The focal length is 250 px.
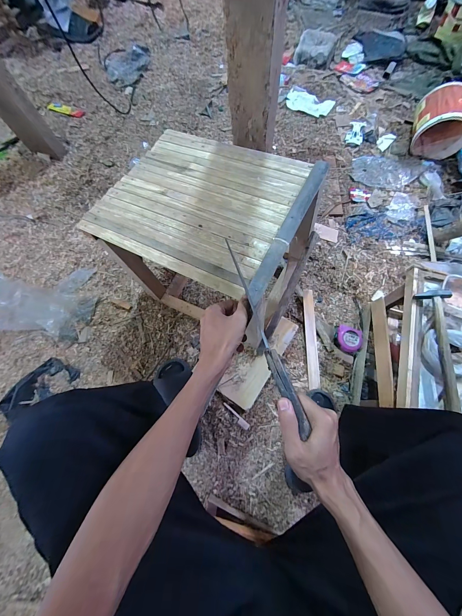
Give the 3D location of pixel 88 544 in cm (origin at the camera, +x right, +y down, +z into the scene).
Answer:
(-12.5, 20.8, 21.7)

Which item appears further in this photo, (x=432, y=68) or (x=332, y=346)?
(x=432, y=68)

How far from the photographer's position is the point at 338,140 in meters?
1.056

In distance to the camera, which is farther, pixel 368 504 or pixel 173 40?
pixel 173 40

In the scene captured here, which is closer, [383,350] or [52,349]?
[383,350]

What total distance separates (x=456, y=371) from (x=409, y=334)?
106 mm

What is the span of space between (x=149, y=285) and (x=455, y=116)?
1191 mm

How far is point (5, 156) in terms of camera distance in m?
1.016

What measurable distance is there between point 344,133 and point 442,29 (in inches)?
31.44

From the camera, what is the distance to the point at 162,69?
1.233 metres

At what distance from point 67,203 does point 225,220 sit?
0.819 meters

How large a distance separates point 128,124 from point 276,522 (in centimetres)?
157.6

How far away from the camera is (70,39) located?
4.190 feet

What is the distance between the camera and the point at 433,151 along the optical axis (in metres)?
1.036

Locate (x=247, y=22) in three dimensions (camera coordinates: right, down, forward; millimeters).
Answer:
(30, -512, 445)

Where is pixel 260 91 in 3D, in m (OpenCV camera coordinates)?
(0.063, -0.472, 0.539)

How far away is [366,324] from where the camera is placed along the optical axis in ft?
2.608

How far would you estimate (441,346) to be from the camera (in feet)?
1.683

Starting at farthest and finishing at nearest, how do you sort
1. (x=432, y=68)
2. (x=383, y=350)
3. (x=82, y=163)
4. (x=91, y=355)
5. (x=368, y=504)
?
(x=432, y=68) → (x=82, y=163) → (x=91, y=355) → (x=383, y=350) → (x=368, y=504)

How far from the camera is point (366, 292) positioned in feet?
2.748

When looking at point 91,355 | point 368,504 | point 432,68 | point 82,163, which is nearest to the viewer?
point 368,504

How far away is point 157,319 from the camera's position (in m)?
0.780

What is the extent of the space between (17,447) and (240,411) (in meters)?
0.509
